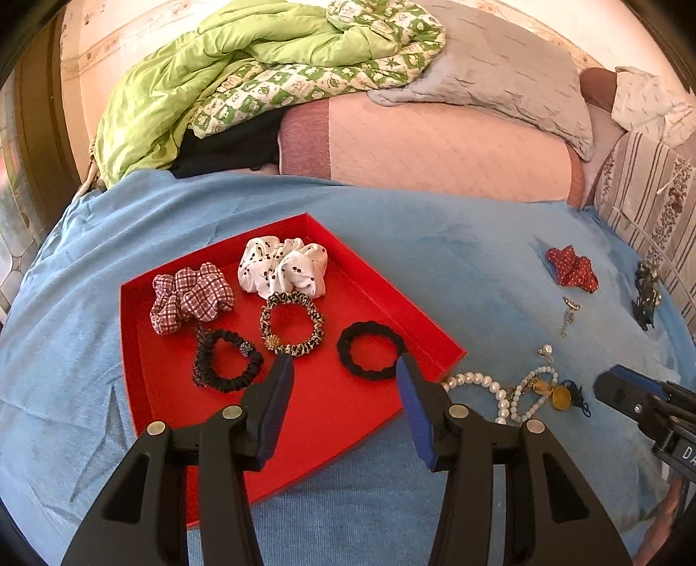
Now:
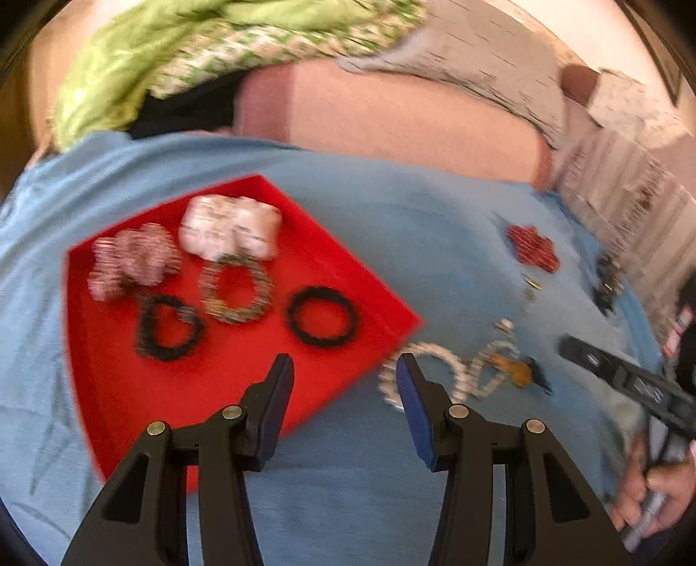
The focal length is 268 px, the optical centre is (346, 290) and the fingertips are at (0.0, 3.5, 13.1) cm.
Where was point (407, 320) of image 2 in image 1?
[452, 351]
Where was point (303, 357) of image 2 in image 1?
[354, 388]
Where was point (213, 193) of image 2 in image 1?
[264, 233]
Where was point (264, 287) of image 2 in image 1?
[314, 323]
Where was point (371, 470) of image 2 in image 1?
[416, 492]
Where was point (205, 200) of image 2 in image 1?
[257, 240]
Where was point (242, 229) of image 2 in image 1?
[293, 268]
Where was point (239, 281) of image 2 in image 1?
[291, 318]
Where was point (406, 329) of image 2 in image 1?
[451, 360]
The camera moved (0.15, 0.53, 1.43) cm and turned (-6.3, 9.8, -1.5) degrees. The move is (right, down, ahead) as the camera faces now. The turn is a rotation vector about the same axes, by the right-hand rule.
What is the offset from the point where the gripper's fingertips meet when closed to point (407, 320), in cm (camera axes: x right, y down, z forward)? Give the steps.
Same point in image 1: (452, 351)
Lens distortion: small
With the camera's turn undone = (452, 351) rotated by (6.3, -9.8, 1.5) degrees = (399, 320)
Parallax in x = 399 - 407 = -8 px, too small to triangulate
Estimated depth ≈ 19.6 cm
Right of the camera = (x - centre x) · depth / focal length = (407 - 346) · 19.6 / 268 = 4.5 cm
Down from the camera = (y - centre y) · depth / focal length = (320 - 290) · 19.6 / 268 = 2.2 cm
Offset = (right, down, depth) - fingertips = (4.5, 2.2, 19.6) - (0.0, 3.5, 13.1) = (4.5, -1.3, 6.5) cm
Would the fingertips close on that exact spot? no
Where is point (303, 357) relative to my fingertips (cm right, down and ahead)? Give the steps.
Same point in image 1: (354, 388)
Lens distortion: small
With the camera's turn undone = (354, 388) rotated by (6.3, -9.8, 1.5) degrees = (306, 356)
Parallax in x = 306 - 303 = 3 px, too small to triangulate
Estimated depth ≈ 18.6 cm
Right of the camera ≈ -3.0 cm
Down from the camera ≈ 4.8 cm
Offset = (right, down, depth) - fingertips = (-3.0, 4.8, 18.6) - (0.0, 3.5, 13.1) = (-3.0, 1.3, 5.5) cm
Would the fingertips close on that exact spot? no
